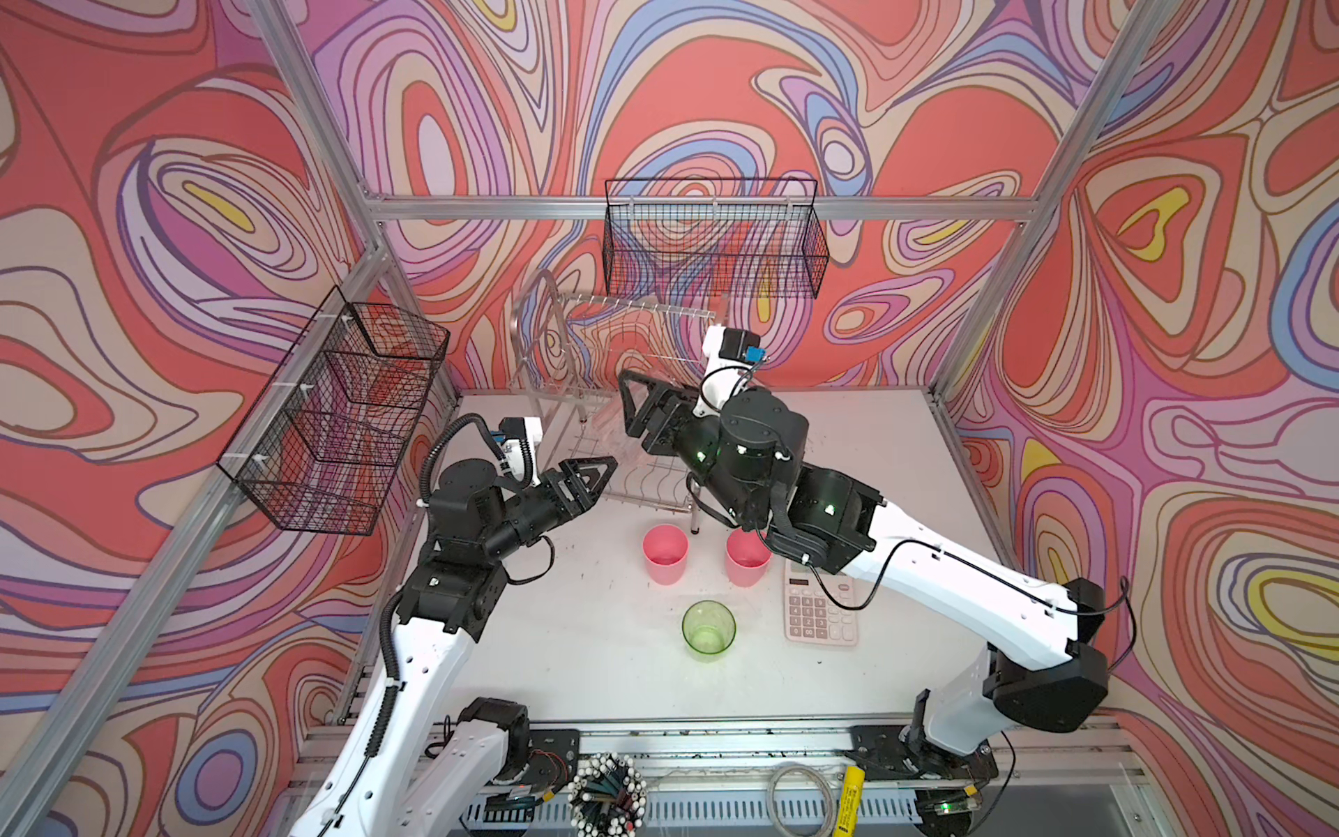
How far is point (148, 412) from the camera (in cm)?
54.6
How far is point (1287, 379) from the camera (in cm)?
55.9
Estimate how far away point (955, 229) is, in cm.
99.2
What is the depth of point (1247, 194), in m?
0.600
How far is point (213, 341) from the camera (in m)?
0.624
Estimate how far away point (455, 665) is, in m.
0.480
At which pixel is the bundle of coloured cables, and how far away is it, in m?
(608, 785), 0.602 m
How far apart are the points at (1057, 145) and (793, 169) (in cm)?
43.8
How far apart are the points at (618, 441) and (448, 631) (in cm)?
63.2
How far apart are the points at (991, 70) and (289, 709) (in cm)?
141.8
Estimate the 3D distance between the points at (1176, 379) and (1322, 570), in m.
0.267
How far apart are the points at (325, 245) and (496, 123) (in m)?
0.343
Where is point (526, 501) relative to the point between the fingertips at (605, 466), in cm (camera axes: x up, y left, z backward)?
-3.5, 8.0, 9.2
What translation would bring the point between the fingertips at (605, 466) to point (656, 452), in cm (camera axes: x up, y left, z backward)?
2.4, -7.5, 17.8
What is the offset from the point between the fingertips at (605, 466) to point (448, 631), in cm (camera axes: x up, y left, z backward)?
-14.1, 11.6, 21.6
